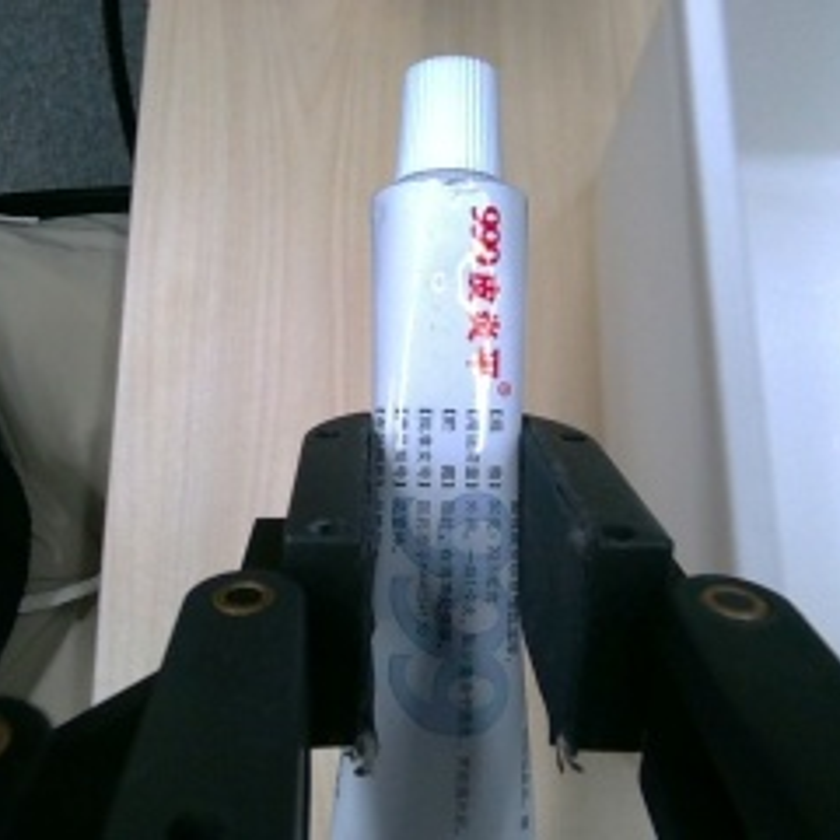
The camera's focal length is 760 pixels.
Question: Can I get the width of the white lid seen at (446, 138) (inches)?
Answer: 0.5 in

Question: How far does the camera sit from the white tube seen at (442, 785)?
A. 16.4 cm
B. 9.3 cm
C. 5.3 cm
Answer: B. 9.3 cm

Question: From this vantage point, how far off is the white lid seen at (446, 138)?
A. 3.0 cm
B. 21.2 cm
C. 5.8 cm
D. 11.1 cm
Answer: D. 11.1 cm

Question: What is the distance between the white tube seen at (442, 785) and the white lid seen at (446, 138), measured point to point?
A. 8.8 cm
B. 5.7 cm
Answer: A. 8.8 cm

